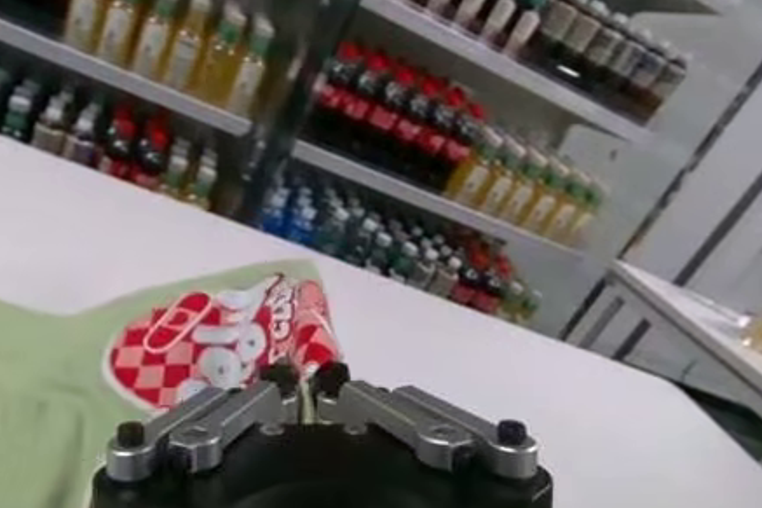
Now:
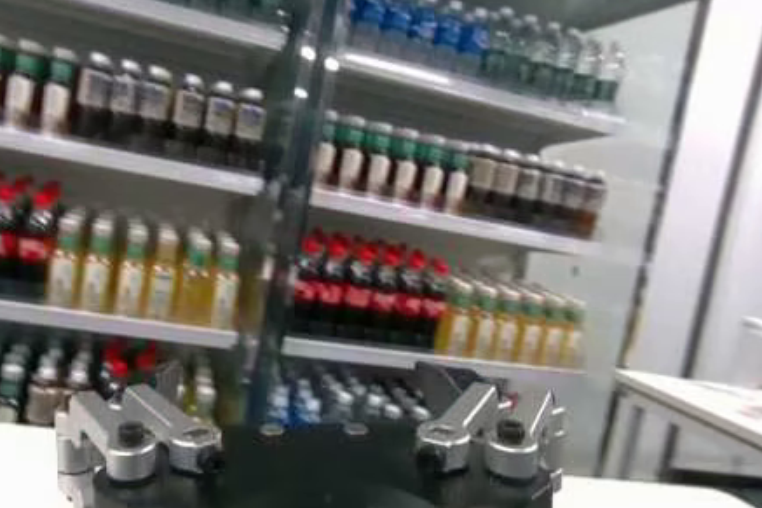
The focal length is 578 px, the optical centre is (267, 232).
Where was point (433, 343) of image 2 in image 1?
[444, 185]
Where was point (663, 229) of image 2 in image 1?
[723, 135]
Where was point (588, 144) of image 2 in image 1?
[688, 19]
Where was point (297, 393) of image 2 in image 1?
[296, 199]
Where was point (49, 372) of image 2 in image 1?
[56, 114]
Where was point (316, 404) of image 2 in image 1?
[312, 213]
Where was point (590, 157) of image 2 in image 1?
[683, 35]
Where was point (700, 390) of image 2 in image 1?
[688, 300]
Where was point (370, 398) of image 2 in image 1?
[366, 222]
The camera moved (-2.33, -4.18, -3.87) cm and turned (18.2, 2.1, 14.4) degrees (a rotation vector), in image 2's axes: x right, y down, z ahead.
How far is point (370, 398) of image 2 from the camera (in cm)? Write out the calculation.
In image 1: (366, 222)
Lens distortion: small
With the camera's turn undone = (366, 222) rotated by (-18.2, -2.1, -14.4) degrees = (366, 385)
Parallax in y = 385 - 398 = -13 px
Pixels from centre = 385 - 232 = 153 px
Depth = (focal length * move down - pixels from centre * move ahead) / parallax = (578 * (-4.18) - 153 * (-3.87)) / (-13) = (-2416.04 - (-592.11)) / (-13) = -1823.93 / (-13) = 140.3 cm
